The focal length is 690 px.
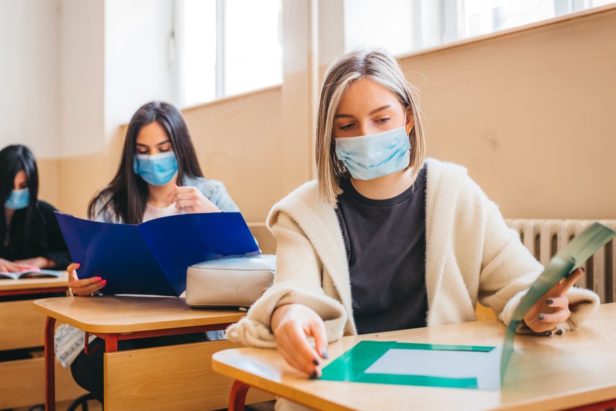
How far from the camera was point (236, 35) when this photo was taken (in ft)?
13.1

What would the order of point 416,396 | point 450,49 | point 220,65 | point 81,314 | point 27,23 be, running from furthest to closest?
point 27,23
point 220,65
point 450,49
point 81,314
point 416,396

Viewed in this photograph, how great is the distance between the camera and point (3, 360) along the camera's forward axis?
2.49 meters

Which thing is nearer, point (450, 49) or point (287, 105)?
point (450, 49)

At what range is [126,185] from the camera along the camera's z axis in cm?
225

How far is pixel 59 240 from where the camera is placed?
291cm

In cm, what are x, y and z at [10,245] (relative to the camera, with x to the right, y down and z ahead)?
(-123, 17, 285)

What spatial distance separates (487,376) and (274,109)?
2454mm

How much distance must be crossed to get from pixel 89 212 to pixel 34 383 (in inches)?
25.3

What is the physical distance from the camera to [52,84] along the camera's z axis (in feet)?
16.9

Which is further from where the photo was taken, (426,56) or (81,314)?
(426,56)

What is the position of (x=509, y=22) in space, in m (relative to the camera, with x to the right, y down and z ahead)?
(0.73, -0.66, 2.46)

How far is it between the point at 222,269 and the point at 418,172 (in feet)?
1.70

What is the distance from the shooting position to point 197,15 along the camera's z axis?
4.46m

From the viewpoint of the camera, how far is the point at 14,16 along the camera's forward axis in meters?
4.98

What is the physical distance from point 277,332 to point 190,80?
3831mm

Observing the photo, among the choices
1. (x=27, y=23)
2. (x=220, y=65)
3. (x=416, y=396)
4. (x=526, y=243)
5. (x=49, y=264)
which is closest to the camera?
(x=416, y=396)

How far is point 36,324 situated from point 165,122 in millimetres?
829

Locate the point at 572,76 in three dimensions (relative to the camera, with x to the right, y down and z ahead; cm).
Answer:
(74, -36, 193)

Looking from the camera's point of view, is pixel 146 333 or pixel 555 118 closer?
pixel 146 333

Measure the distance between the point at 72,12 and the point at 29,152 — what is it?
7.85 feet

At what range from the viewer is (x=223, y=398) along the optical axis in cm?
162

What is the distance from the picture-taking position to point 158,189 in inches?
91.6
